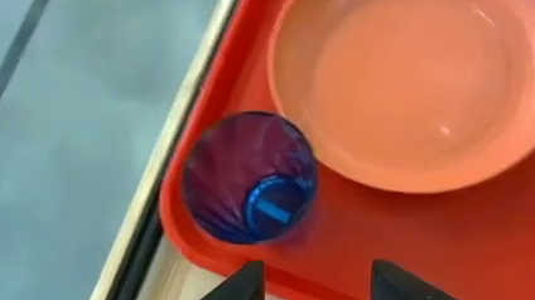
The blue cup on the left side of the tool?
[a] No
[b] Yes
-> [b]
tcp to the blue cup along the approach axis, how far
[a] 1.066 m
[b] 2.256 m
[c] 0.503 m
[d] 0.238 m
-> [d]
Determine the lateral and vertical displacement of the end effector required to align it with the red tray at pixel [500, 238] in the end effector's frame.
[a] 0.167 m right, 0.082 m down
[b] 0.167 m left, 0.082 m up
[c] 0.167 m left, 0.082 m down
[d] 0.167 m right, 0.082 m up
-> [a]
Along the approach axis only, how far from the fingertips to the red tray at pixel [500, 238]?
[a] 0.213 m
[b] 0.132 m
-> [a]
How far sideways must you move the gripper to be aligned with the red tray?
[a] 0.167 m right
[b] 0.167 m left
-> [a]
